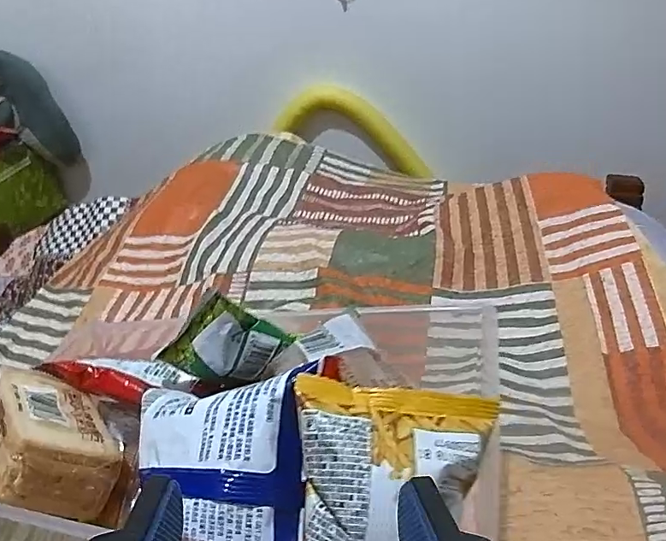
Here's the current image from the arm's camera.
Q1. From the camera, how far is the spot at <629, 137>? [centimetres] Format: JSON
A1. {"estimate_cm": 132.7}

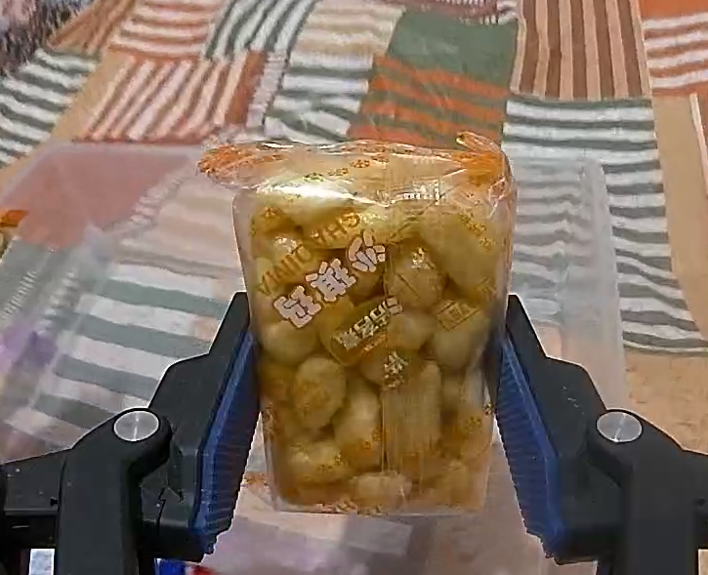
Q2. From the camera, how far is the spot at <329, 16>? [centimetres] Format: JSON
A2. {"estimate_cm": 50.5}

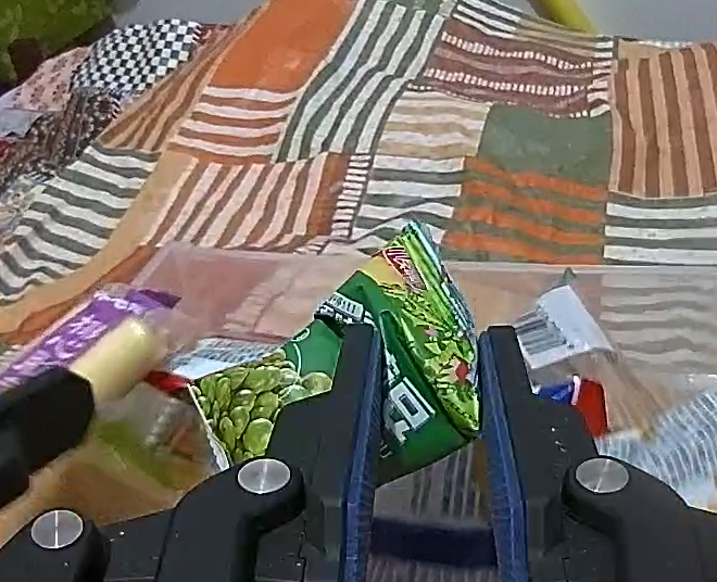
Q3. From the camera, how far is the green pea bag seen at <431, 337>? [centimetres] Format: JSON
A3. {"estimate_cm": 12.5}

